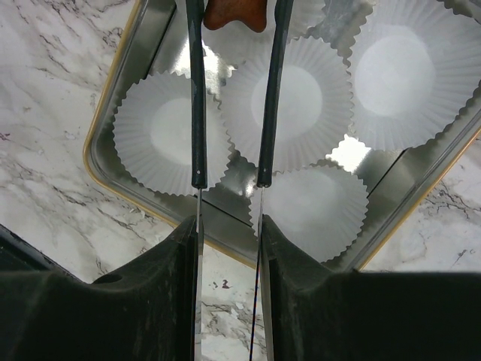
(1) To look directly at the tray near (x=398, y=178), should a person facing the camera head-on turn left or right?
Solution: Left.
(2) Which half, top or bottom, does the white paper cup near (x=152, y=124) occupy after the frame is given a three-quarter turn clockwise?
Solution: Bottom.
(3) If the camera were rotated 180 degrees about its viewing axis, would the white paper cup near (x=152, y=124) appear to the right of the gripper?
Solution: Yes.
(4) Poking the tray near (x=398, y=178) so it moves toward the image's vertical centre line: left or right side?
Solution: Right.
